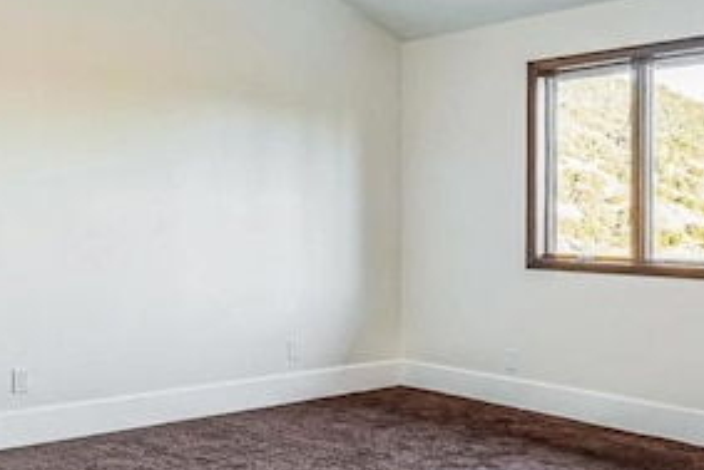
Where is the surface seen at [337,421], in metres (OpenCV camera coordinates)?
(-0.10, 1.07, 5.42)

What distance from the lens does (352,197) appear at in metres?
6.31

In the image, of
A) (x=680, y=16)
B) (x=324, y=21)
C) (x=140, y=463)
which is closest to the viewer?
(x=140, y=463)

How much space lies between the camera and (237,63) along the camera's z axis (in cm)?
565

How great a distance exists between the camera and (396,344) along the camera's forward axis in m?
6.60

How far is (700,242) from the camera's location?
528cm

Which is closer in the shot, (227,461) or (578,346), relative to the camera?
(227,461)

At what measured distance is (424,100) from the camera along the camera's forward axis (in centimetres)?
648

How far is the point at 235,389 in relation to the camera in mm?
5613

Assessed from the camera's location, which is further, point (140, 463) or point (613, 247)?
point (613, 247)

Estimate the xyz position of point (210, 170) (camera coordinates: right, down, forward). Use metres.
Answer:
(-0.85, -0.38, 5.51)

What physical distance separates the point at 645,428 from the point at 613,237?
109 centimetres

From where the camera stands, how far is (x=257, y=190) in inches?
227

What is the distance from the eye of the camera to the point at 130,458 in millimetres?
4482

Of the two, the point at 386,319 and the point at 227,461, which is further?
the point at 386,319

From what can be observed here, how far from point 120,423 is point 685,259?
318cm

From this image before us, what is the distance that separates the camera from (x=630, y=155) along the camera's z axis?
555 centimetres

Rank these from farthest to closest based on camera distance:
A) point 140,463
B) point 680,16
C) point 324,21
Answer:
point 324,21, point 680,16, point 140,463

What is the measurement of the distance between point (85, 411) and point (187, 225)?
1218 mm

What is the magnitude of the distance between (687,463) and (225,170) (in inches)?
114

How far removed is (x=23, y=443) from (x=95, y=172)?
1.48 m

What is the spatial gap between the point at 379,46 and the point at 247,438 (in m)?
2.90

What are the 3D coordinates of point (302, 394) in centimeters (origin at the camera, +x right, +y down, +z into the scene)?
(-33, 101, 598)
